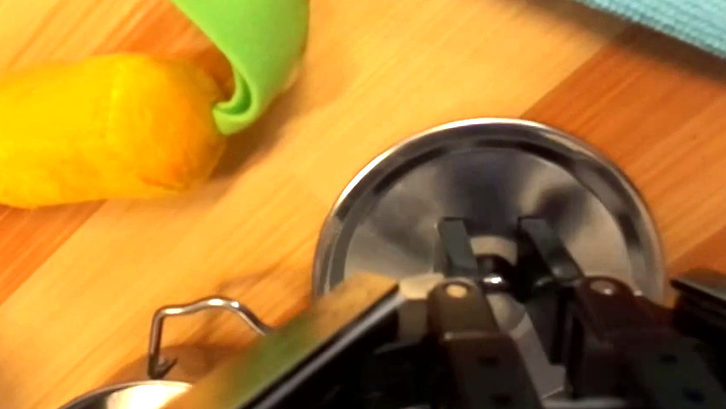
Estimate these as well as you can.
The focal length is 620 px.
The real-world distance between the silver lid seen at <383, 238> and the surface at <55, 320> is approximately 10.8cm.
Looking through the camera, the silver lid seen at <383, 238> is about 18.0cm away.
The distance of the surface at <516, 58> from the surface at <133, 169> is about 9.9cm.
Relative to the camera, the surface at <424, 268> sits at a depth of 18.1cm.
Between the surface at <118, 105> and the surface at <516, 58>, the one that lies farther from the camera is the surface at <516, 58>.
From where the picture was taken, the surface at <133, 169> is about 14.3cm away.
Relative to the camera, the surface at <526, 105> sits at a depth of 16.4cm.
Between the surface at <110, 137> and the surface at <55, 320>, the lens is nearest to the surface at <110, 137>.
